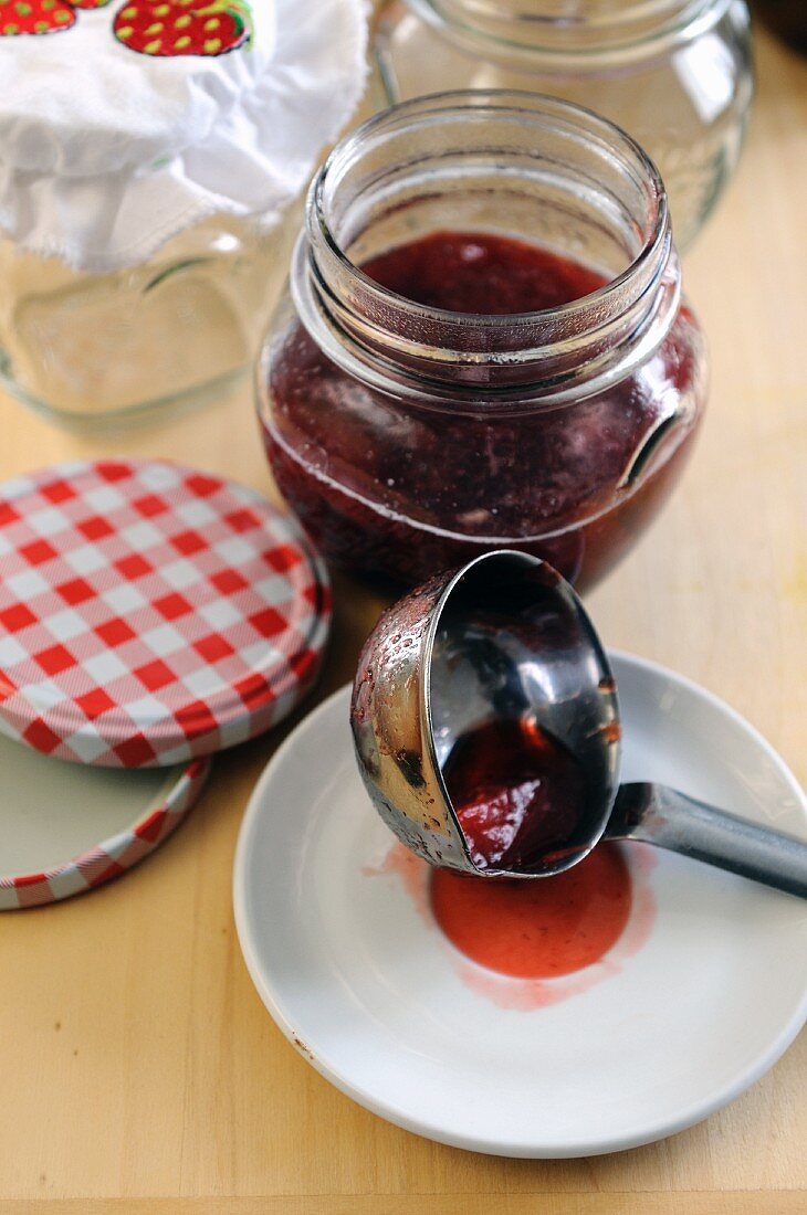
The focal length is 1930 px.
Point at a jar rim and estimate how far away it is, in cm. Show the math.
Pixel: (501, 106)
Opposite edges: (308, 191), (667, 208)
Apparent span = sqrt((667 - 308)^2 + (208 - 191)^2) = 359 px
Actual span: about 7.5 cm
Depth = focal length * actual span / apparent span = 1930 * 7.5 / 359 = 40.3 cm
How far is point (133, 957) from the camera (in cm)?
39.9
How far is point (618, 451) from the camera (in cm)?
40.2
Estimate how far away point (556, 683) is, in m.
0.410
